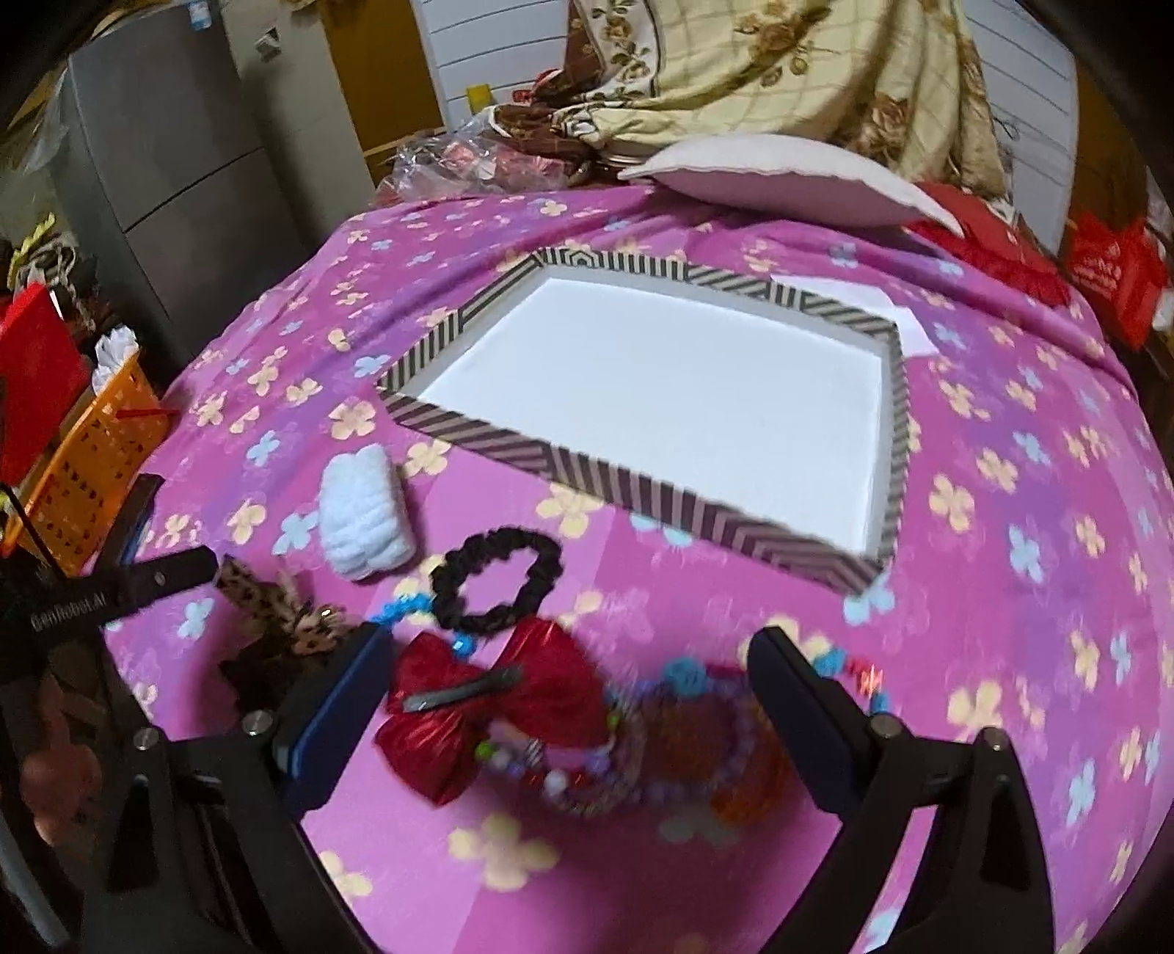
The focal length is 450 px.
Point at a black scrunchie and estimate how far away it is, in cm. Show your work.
Location: (478, 551)
Edge pixels: (433, 598), (560, 563)
Size in pixels = √((560 - 433)² + (598 - 563)²) = 132 px
Physical size ≈ 6.7 cm
Distance from the camera = focal length · physical size / size in pixels = 450 · 6.7 / 132 = 22.8 cm
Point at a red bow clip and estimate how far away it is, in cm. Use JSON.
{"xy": [544, 687], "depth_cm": 16.4}
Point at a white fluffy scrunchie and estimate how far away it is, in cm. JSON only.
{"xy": [365, 528], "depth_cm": 21.7}
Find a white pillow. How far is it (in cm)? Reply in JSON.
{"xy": [789, 177], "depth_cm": 35.9}
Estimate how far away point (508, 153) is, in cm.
72.5
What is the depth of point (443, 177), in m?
0.714
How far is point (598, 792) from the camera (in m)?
0.154
